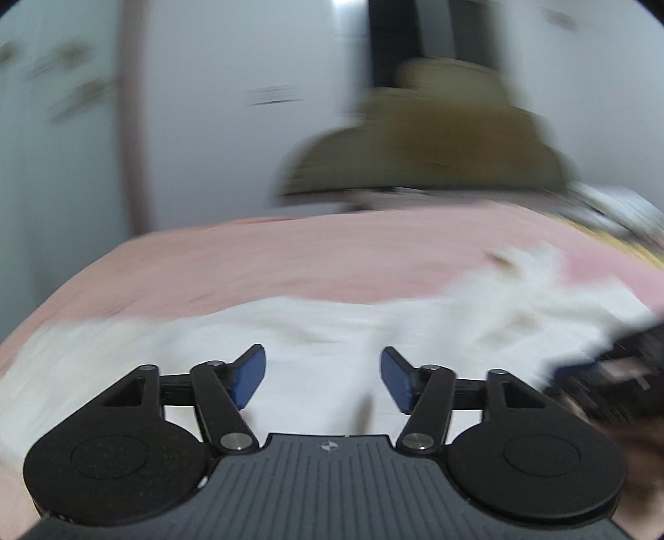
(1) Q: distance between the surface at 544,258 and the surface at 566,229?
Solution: 36.1 cm
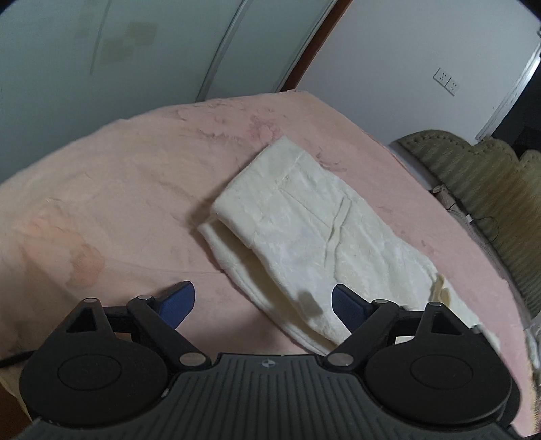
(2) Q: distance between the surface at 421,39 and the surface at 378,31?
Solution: 29.1 cm
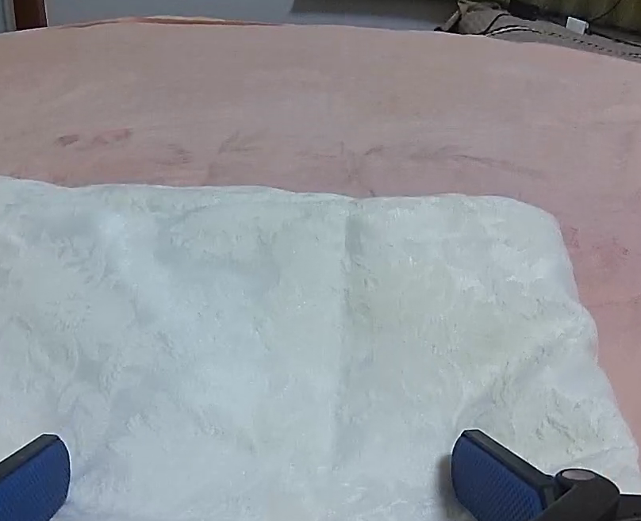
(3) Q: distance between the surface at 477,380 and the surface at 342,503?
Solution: 4.7 cm
